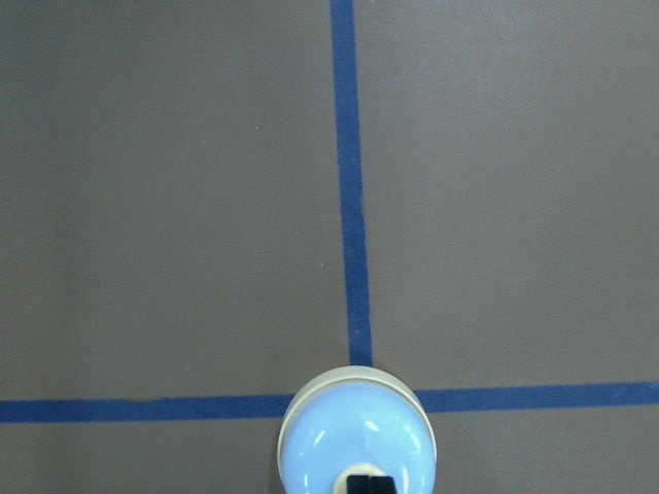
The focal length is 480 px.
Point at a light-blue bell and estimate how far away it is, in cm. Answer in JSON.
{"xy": [355, 437], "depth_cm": 16.8}
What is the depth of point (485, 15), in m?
0.204
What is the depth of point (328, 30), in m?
0.205
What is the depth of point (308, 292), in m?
0.205
